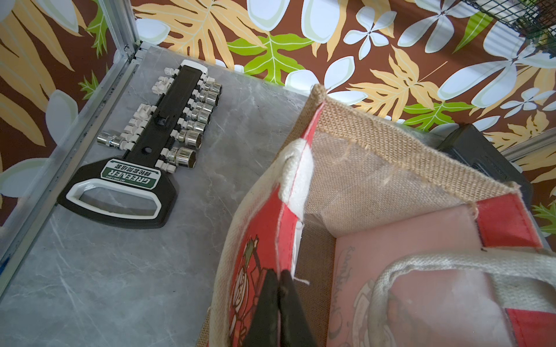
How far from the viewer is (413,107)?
0.562 meters

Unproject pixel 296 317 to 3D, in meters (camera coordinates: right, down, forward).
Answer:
(0.007, 0.046, 0.066)

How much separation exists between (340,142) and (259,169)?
22.0 centimetres

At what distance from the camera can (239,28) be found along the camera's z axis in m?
0.411

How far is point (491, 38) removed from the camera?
15.83 inches

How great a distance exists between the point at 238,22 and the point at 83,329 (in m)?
0.508

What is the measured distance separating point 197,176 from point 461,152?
0.622 m

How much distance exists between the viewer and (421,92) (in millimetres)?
516

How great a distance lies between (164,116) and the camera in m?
0.332

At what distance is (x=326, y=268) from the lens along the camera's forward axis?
0.306 metres

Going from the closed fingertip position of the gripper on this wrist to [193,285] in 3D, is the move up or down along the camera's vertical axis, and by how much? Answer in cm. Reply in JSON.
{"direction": "down", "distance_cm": 9.2}

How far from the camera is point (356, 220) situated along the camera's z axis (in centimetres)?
25.7

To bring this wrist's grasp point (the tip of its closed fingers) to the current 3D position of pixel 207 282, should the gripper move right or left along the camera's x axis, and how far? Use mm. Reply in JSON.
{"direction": "left", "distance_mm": 96}

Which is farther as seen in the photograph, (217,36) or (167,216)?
(217,36)

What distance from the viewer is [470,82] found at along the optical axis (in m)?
0.486

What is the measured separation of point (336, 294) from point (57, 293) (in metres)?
0.339

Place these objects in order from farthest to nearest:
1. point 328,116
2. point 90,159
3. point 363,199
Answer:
point 90,159 → point 363,199 → point 328,116

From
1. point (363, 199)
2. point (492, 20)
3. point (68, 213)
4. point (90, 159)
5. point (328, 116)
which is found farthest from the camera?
point (492, 20)

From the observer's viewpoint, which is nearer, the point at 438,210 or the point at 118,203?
the point at 438,210

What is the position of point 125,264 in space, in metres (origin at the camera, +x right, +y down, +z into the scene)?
(-0.193, 0.111, 0.248)

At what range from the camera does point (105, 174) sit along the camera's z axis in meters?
0.269

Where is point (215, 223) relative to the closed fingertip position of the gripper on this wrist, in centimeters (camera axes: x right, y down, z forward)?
(-9.5, 2.5, 20.7)

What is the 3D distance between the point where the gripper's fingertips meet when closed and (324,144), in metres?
0.111

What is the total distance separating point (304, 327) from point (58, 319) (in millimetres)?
306

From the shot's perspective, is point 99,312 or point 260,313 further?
point 99,312

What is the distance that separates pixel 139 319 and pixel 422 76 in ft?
2.287

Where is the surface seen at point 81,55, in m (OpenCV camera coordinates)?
(-0.334, -0.185, 0.331)
